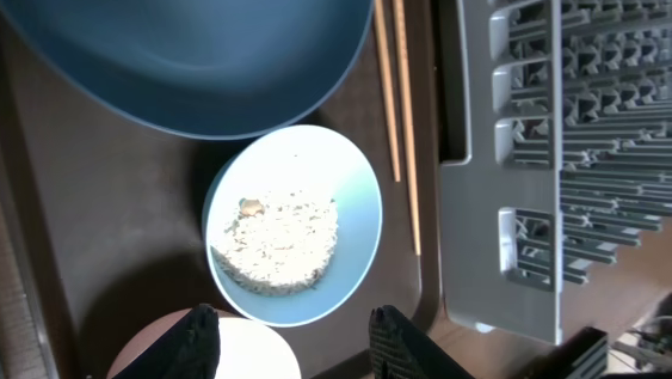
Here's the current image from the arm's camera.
claw tip to the light blue bowl seen at 304,157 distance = 17.1 centimeters.
required lateral move for the tray seen at 103,181 = Left.
